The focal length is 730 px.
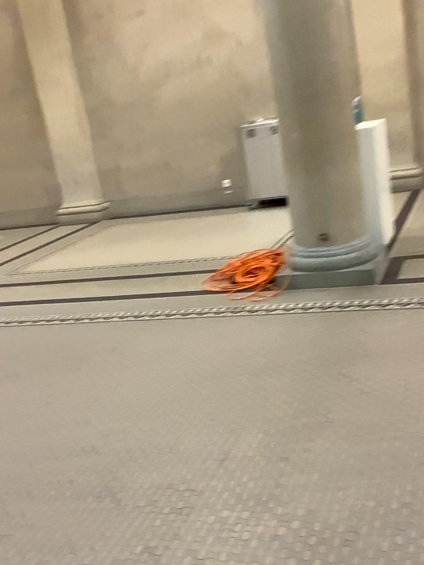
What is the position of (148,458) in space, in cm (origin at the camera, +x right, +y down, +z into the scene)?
(-28, 76, 317)

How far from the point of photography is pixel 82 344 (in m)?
4.83

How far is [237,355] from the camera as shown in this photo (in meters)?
4.20

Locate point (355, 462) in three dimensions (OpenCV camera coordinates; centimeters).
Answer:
(56, 70, 285)

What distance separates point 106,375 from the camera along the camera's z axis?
4218mm

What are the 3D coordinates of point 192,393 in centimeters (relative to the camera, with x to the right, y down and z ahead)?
(-10, 58, 379)

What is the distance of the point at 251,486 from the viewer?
2.80 metres

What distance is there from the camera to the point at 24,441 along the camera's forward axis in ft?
11.5

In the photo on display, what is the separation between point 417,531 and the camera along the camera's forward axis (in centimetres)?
235

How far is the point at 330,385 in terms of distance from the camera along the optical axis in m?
3.58

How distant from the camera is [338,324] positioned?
4403 millimetres

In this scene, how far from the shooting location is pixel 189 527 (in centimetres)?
259
